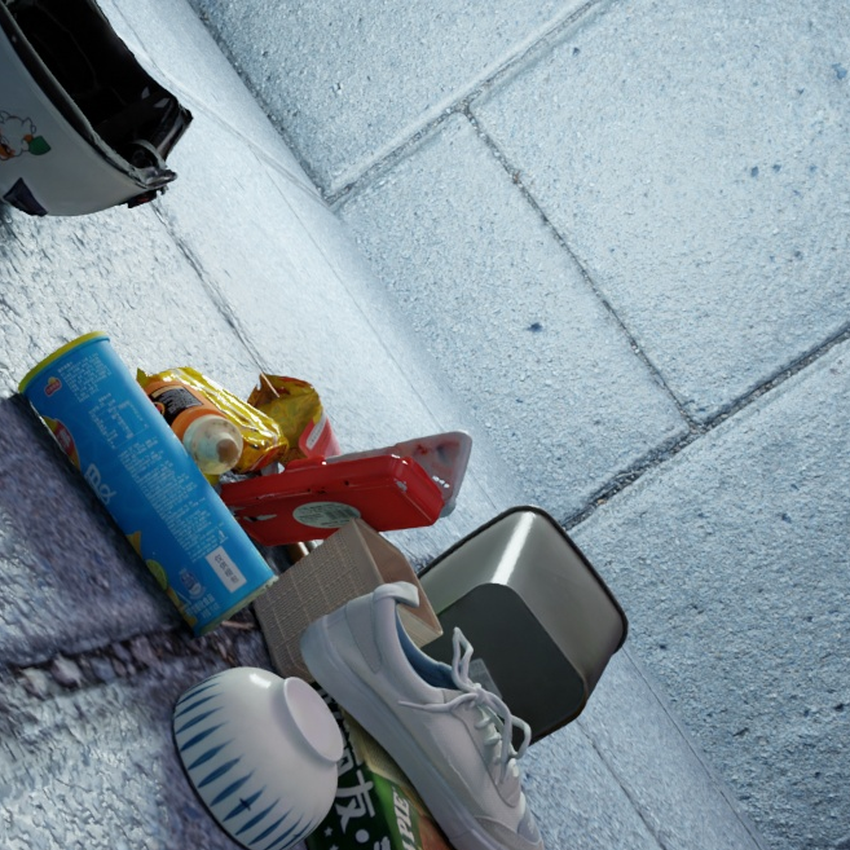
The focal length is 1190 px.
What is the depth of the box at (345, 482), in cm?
97.9
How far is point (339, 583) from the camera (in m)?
0.88
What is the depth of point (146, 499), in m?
0.78
